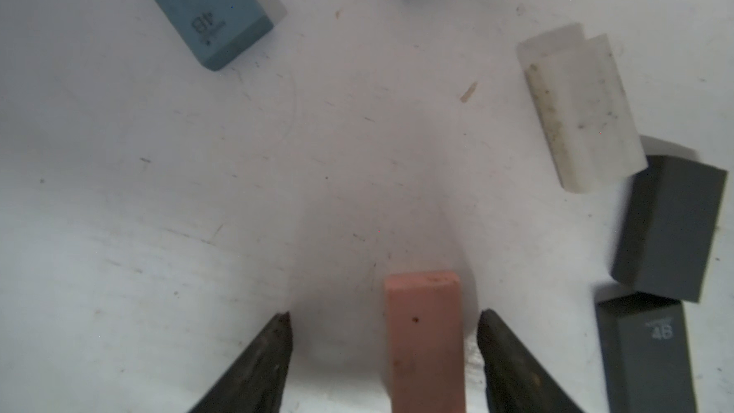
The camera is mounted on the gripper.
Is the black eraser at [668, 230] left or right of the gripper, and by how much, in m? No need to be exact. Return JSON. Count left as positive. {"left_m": -0.10}
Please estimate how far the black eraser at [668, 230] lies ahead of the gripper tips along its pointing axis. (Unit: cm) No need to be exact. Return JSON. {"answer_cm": 1}
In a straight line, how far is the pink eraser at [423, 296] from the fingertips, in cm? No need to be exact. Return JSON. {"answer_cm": 2}
